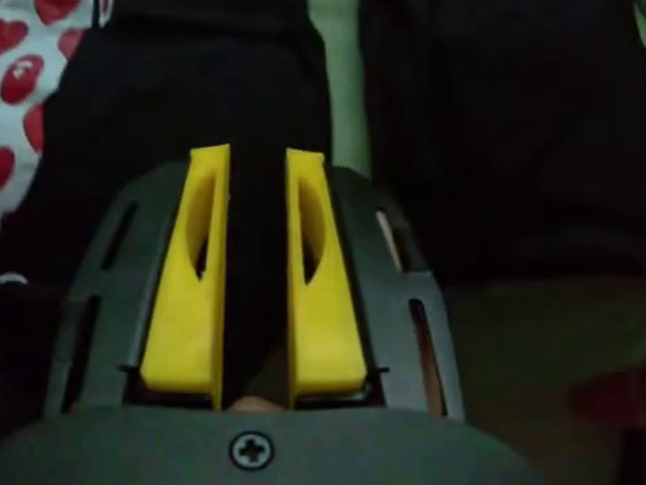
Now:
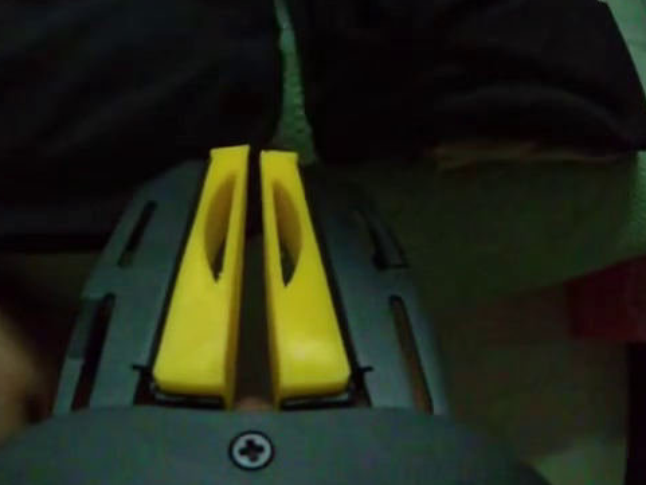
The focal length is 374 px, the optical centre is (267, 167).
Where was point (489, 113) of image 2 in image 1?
[544, 253]
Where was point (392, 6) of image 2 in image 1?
[478, 141]
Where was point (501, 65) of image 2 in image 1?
[564, 206]
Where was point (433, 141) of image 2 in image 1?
[487, 274]
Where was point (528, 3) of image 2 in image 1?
[598, 135]
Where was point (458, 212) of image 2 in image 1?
[492, 325]
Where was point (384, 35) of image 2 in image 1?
[465, 172]
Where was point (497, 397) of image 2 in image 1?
hidden
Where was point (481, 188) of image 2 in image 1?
[517, 305]
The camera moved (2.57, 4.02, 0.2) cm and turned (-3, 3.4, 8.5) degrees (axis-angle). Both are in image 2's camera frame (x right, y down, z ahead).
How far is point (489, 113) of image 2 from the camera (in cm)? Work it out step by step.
In image 1: (544, 253)
Lens distortion: too large to triangulate
Depth by eye ≈ 16.1 cm
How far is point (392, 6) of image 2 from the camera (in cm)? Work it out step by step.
In image 1: (478, 141)
Lens distortion: too large to triangulate
Depth by eye ≈ 15.7 cm
